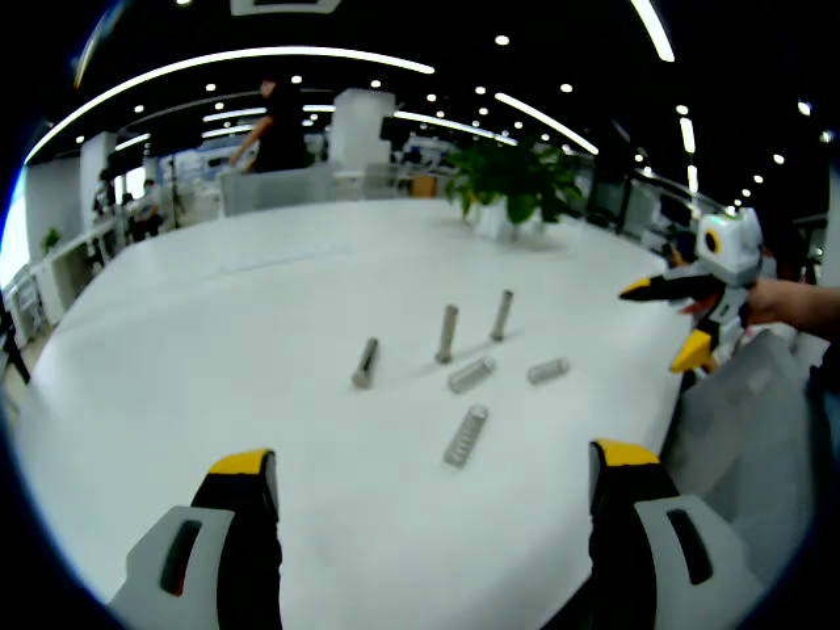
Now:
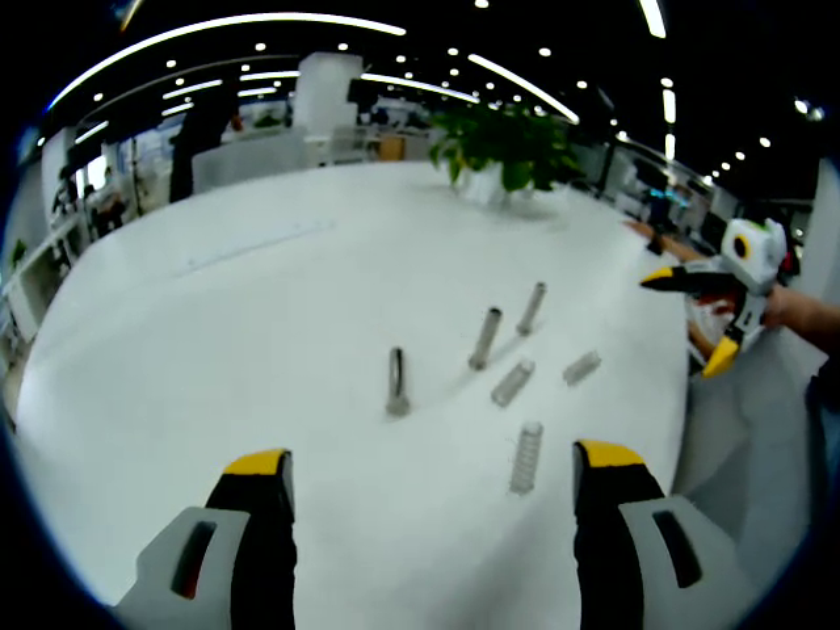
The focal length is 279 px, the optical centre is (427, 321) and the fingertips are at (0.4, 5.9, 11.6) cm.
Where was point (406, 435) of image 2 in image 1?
[363, 408]
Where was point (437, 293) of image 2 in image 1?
[425, 304]
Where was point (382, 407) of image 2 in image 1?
[350, 383]
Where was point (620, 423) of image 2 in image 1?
[583, 422]
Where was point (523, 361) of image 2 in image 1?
[483, 358]
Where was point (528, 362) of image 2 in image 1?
[488, 359]
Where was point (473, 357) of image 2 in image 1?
[438, 352]
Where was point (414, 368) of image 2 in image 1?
[385, 358]
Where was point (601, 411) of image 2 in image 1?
[564, 409]
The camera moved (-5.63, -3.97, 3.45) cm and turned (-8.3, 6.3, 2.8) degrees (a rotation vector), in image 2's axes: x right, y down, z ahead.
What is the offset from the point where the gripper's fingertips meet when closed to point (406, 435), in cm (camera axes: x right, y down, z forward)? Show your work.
In image 1: (363, 408)
Lens distortion: small
Corrected for the turn = (363, 408) rotated by (8.3, -6.3, -2.8) degrees = (336, 371)
Disparity in x = 336 - 406 = -70 px
Pixels from centre = 336 - 427 = -91 px
Depth = (focal length × move right - pixels from centre × move ahead) / disparity = (279 × (-5.63) - (-91) × 3.45) / (-70) = (-1570.77 - (-313.95)) / (-70) = -1256.82 / (-70) = 18.0 cm
Right of the camera ≈ -1.5 cm
Down from the camera ≈ 7.8 cm
Offset = (right, down, depth) - fingertips = (-1.5, 7.8, 18.0) - (0.4, 5.9, 11.6) = (-1.9, 1.9, 6.4) cm
Is that point where the fingertips would close? no
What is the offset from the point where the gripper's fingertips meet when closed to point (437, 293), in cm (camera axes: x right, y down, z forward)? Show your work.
In image 1: (425, 304)
Lens distortion: small
Corrected for the turn = (425, 304) rotated by (8.3, -6.3, -2.8) degrees = (392, 263)
Disparity in x = 392 - 437 = -45 px
Pixels from centre = 392 - 427 = -35 px
Depth = (focal length × move right - pixels from centre × move ahead) / disparity = (279 × (-5.63) - (-35) × 3.45) / (-45) = (-1570.77 - (-120.75)) / (-45) = -1450.02 / (-45) = 32.2 cm
Right of the camera = (x - centre x) × depth / focal length = (437 - 427) × 32.2 / 279 = 1.2 cm
Down from the camera = (y - centre y) × depth / focal length = (293 - 321) × 32.2 / 279 = -3.2 cm
Offset = (right, down, depth) - fingertips = (1.2, -3.2, 32.2) - (0.4, 5.9, 11.6) = (0.8, -9.1, 20.6) cm
Is that point where the fingertips would close? no
